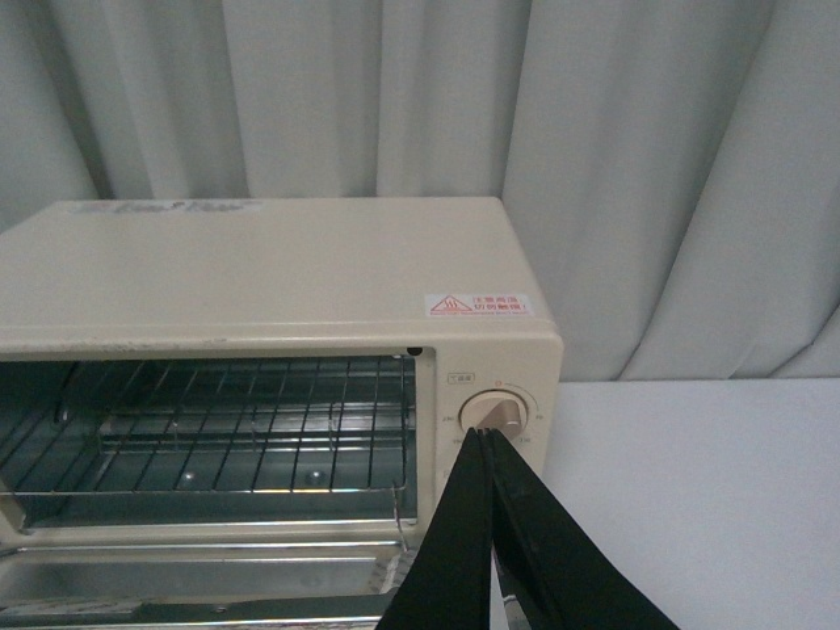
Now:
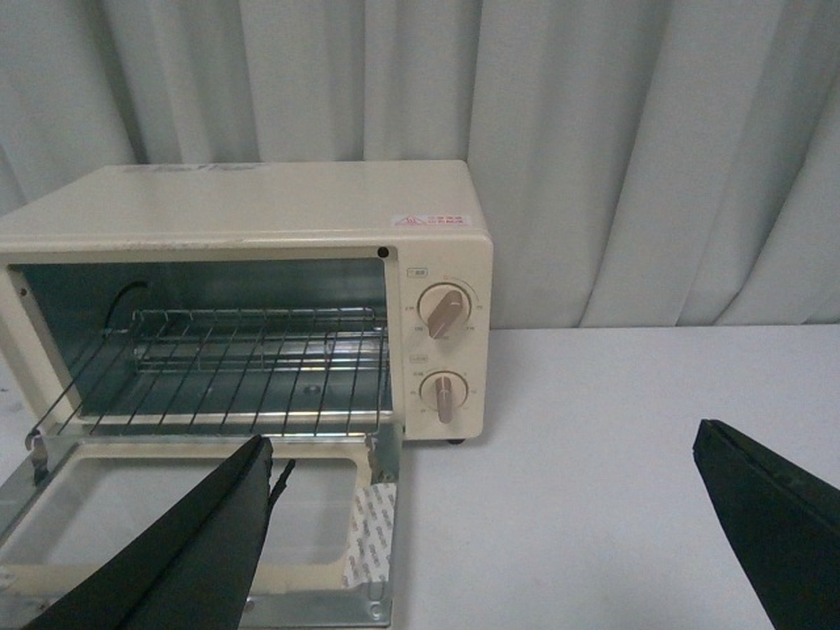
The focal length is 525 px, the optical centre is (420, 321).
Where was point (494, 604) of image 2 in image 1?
out of view
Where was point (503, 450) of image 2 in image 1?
hidden
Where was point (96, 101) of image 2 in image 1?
[44, 122]
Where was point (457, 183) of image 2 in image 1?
[498, 235]
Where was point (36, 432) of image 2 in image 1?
out of view
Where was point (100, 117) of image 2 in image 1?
[50, 142]
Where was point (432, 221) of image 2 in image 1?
[478, 303]
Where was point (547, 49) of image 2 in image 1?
[610, 65]
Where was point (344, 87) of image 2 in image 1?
[354, 107]
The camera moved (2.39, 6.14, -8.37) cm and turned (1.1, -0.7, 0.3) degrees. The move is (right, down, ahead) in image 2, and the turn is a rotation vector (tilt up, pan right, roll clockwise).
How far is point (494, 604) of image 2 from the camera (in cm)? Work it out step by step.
In image 1: out of view, so can't triangulate
Depth: about 32.5 cm
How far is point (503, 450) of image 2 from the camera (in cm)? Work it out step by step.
In image 1: hidden, so can't triangulate
Depth: about 43.8 cm
